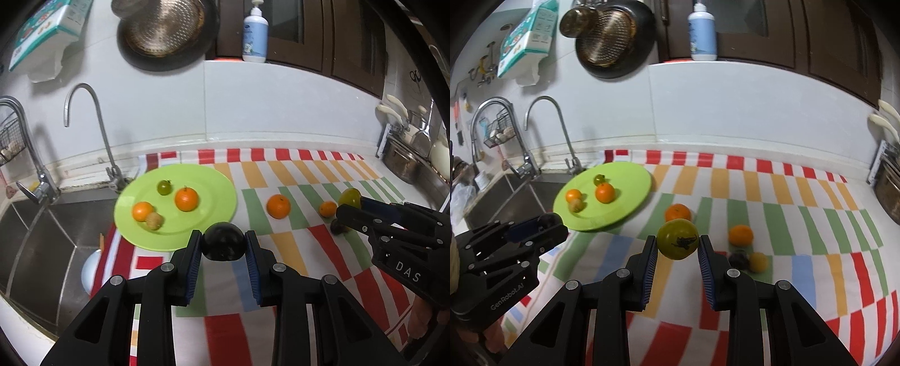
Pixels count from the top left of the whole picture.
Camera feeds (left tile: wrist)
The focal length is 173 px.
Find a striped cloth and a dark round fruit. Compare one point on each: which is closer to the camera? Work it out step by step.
Striped cloth: pixel (281, 175), depth ≈ 38.3 cm
Dark round fruit: pixel (223, 241), depth ≈ 10.5 cm
Comparison: 10.5 < 38.3
Closer: dark round fruit
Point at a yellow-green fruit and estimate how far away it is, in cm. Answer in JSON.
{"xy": [349, 197], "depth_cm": 13.9}
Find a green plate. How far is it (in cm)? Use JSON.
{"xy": [219, 180], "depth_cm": 33.4}
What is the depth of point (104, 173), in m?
0.40
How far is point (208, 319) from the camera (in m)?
0.15
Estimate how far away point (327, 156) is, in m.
0.46
